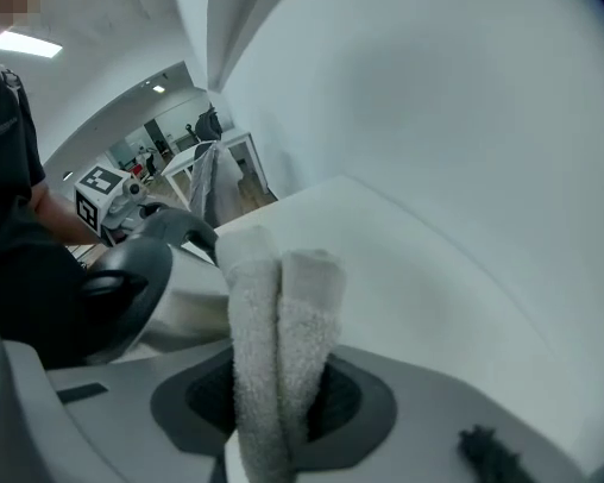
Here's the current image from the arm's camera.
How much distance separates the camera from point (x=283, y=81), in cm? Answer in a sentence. Point (x=283, y=81) appears at a camera distance of 55.9 cm.
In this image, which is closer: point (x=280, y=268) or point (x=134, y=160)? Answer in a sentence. Point (x=280, y=268) and point (x=134, y=160) differ in depth, and the closer of them is point (x=280, y=268).
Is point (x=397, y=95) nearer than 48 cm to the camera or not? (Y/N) Y
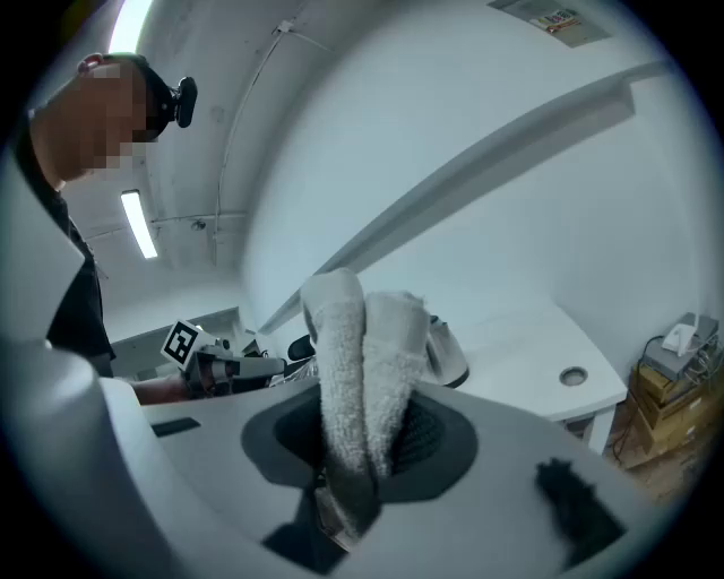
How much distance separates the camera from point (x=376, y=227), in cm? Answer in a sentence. Point (x=376, y=227) appears at a camera distance of 92.5 cm.
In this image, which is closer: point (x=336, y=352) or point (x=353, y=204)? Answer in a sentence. Point (x=336, y=352) and point (x=353, y=204) differ in depth, and the closer of them is point (x=336, y=352).
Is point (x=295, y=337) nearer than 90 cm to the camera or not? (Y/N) N
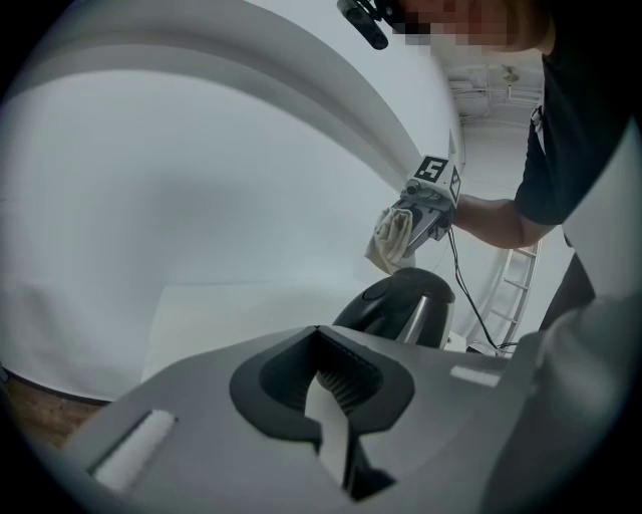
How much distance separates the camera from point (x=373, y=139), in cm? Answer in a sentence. Point (x=373, y=139) appears at a camera distance of 54.0 cm.
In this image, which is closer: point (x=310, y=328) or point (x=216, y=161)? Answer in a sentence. Point (x=310, y=328) and point (x=216, y=161) differ in depth, and the closer of them is point (x=310, y=328).
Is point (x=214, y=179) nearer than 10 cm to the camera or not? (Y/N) N
